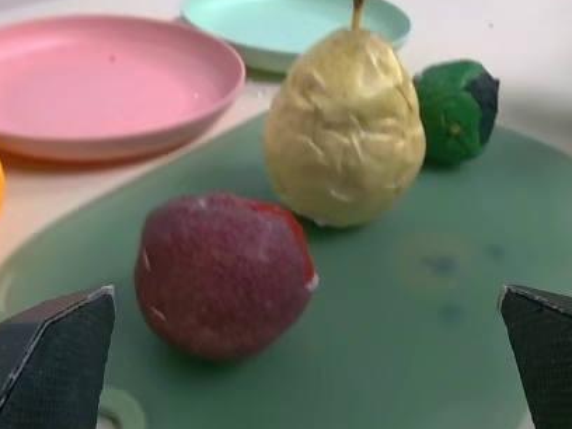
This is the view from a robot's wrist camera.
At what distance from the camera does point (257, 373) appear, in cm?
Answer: Roughly 19.2cm from the viewpoint.
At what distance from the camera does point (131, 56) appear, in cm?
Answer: Roughly 41.5cm from the viewpoint.
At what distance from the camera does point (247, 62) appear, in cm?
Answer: Roughly 41.4cm from the viewpoint.
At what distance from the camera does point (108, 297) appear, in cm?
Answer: Roughly 9.4cm from the viewpoint.
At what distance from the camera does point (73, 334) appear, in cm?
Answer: Roughly 8.0cm from the viewpoint.
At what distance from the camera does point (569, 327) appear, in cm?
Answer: Roughly 8.1cm from the viewpoint.
